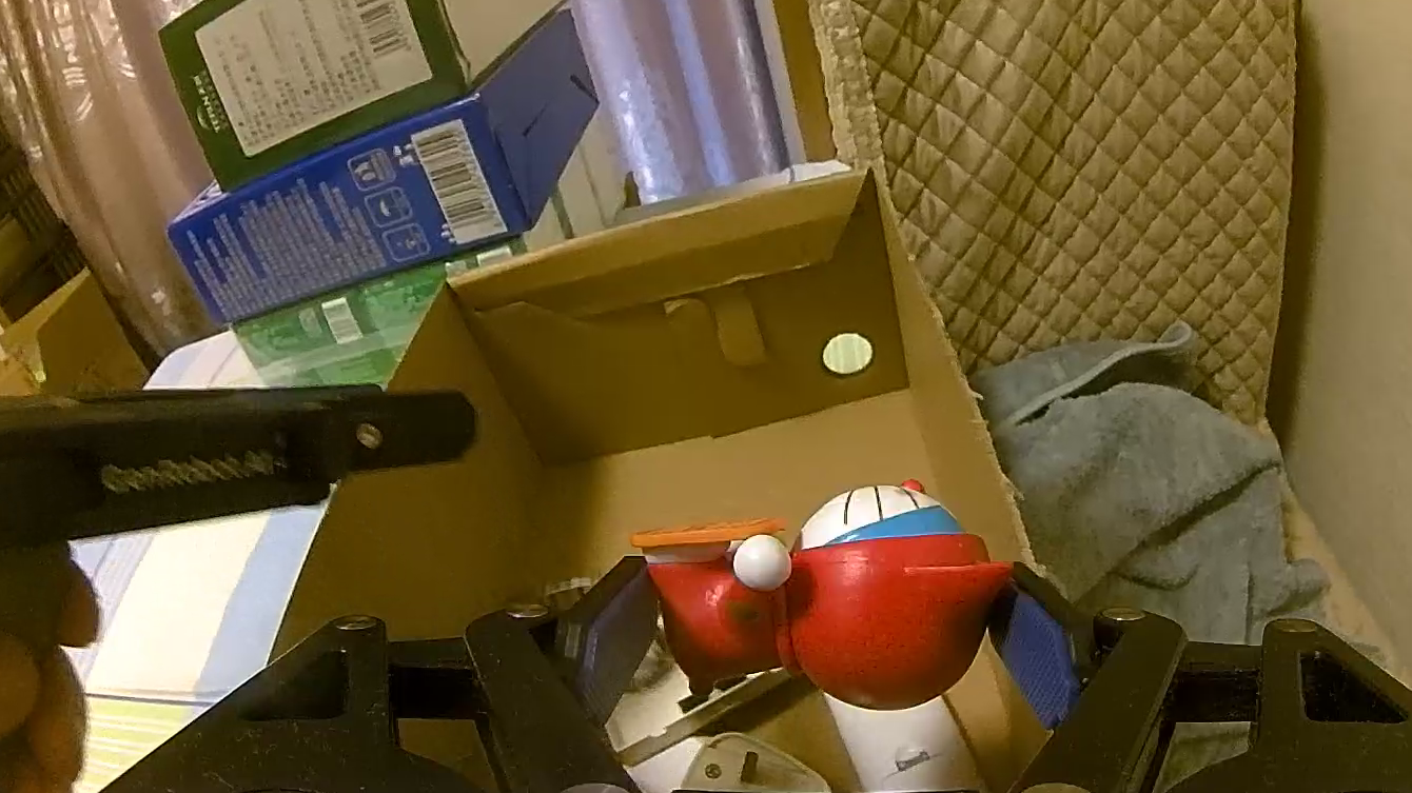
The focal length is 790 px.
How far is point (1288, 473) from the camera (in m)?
0.845
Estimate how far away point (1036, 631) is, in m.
0.108
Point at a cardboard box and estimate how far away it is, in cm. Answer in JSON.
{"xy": [647, 378], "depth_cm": 39.0}
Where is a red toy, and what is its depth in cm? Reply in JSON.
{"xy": [876, 607], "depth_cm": 12.1}
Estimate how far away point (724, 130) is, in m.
1.505
